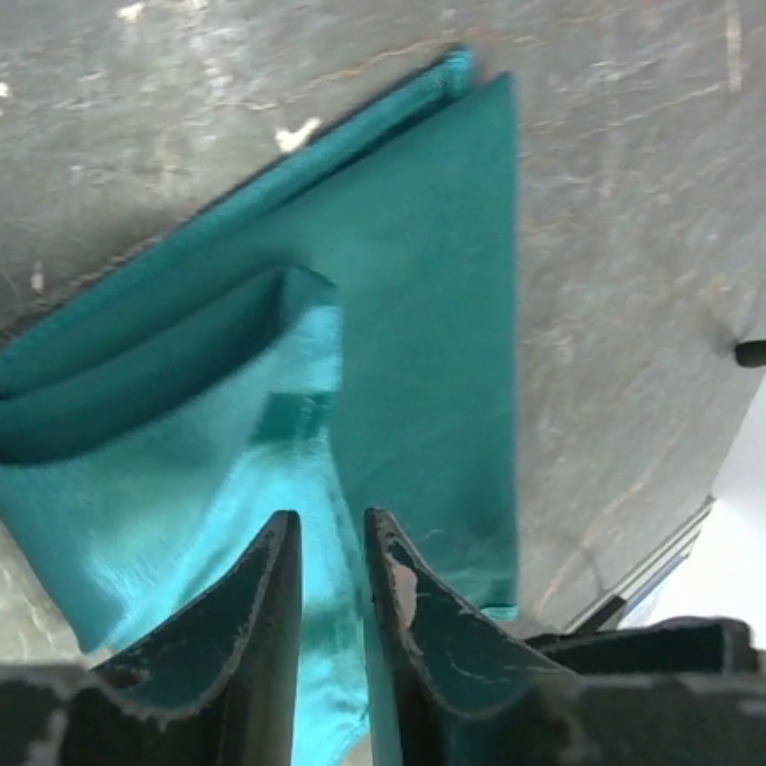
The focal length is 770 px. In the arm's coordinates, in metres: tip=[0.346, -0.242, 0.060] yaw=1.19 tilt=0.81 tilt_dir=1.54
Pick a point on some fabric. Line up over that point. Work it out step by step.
Fabric: pixel (272, 375)
Spot straight below the gripper: (177, 417)
Offset right in the picture ~ 0.008 m
Offset up in the picture ~ 0.020 m
Picture right, in the arm's axes = (cos(yaw), sin(yaw)) = (cos(1.19), sin(1.19)) = (0.372, 0.928)
Picture up, in the arm's axes = (-sin(yaw), cos(yaw)) = (-0.928, 0.372)
Move = offset right * picture right + offset up * picture up = 0.008 * (0.372, 0.928) + 0.020 * (-0.928, 0.372) = (-0.016, 0.015) m
New position = tip + move = (0.346, -0.242) + (-0.016, 0.015) = (0.330, -0.227) m
Distance to move = sqrt((-0.016)**2 + 0.015**2) = 0.022 m
Lined up before moving (within 0.02 m)? 0.022 >= 0.02, so no
